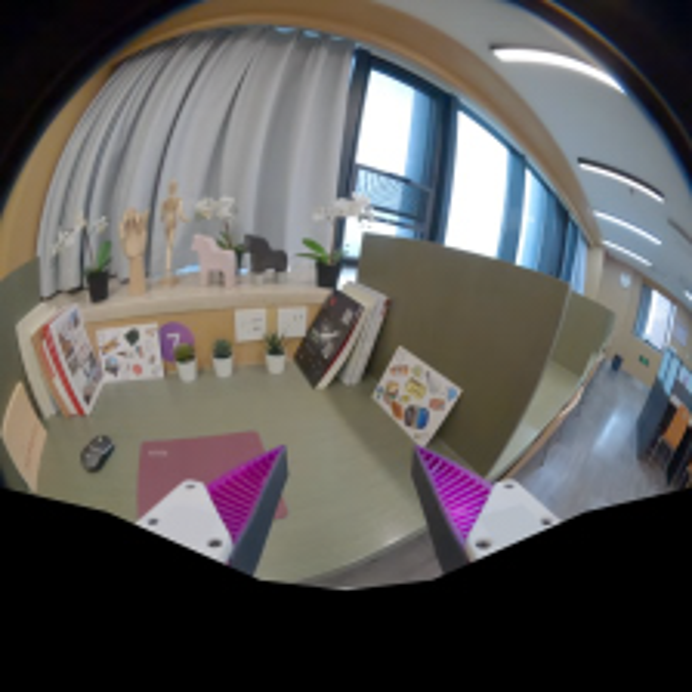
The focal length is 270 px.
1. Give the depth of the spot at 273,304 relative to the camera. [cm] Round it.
The spot at 273,304 sits about 72 cm away.
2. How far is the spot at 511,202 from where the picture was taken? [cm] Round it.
Looks like 164 cm.
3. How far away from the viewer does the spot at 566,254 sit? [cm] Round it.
Estimated at 219 cm.
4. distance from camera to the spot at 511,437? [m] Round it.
It's roughly 0.40 m from the lens.
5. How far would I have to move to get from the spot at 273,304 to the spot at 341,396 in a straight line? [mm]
312 mm or so.
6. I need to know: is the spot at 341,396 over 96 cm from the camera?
no
